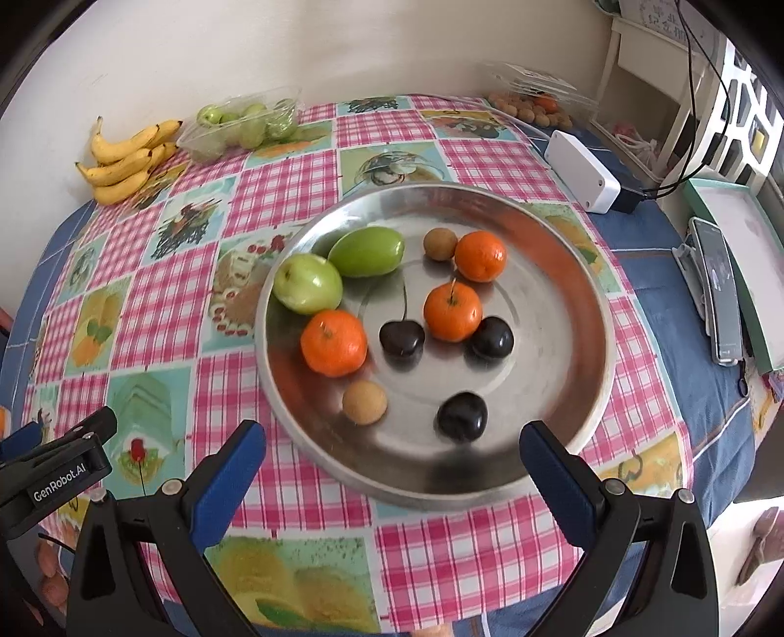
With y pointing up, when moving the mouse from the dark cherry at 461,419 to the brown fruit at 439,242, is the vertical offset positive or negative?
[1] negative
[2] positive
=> 2
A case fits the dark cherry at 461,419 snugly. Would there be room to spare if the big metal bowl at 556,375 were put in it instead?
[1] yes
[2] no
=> 2
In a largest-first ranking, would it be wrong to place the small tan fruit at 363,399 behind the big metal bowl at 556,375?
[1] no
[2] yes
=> 1
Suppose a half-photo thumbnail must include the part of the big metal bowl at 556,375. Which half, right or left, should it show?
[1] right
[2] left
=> 1
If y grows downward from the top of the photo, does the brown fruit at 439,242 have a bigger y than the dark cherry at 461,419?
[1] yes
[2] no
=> 2
